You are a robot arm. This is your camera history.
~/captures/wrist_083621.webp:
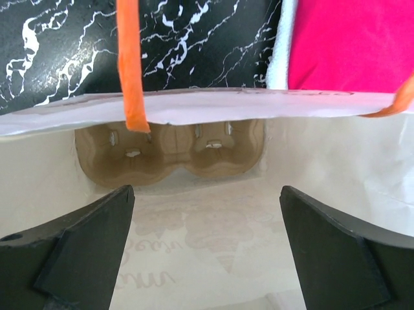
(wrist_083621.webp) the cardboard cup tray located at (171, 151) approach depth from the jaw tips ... 119 millimetres
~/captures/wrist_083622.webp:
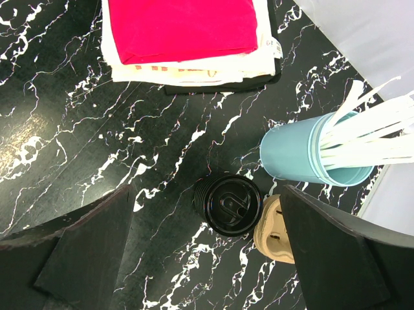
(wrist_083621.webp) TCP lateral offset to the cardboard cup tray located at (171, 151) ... left 43 millimetres
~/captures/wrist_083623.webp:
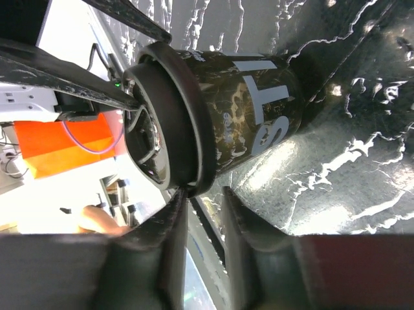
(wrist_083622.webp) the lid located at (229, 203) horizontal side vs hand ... right
